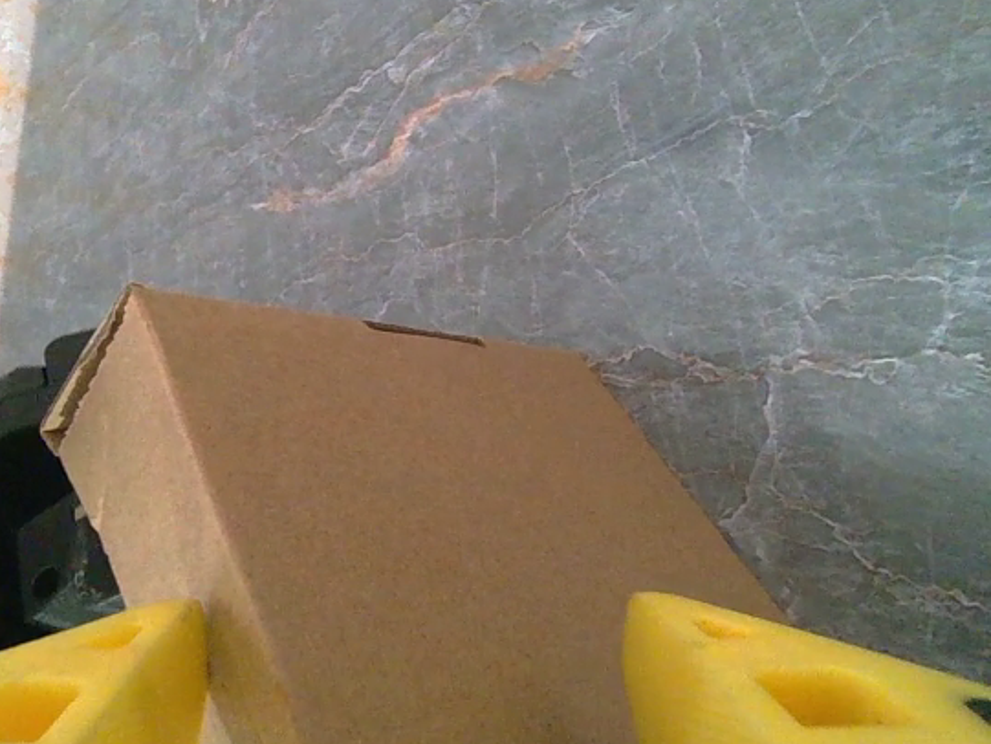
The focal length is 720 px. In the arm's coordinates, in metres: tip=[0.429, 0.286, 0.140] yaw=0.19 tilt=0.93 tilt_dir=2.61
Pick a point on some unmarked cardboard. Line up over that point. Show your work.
Unmarked cardboard: at (414, 521)
Where the gripper would land: (415, 628)
Offset right in the picture ≈ -0.014 m
Offset up in the picture ≈ 0.012 m
Picture right, in the arm's axes = (cos(yaw), sin(yaw)) = (cos(0.19), sin(0.19)) = (0.982, 0.189)
Picture up, in the arm's axes = (-sin(yaw), cos(yaw)) = (-0.189, 0.982)
Move = offset right * picture right + offset up * picture up = -0.014 * (0.982, 0.189) + 0.012 * (-0.189, 0.982) = (-0.016, 0.009) m
New position = tip + move = (0.429, 0.286) + (-0.016, 0.009) = (0.413, 0.295) m
Length of the move = sqrt((-0.016)^2 + 0.009^2) = 0.018 m
Lined up before moving (within 0.02 m)? 0.018 < 0.02, so yes
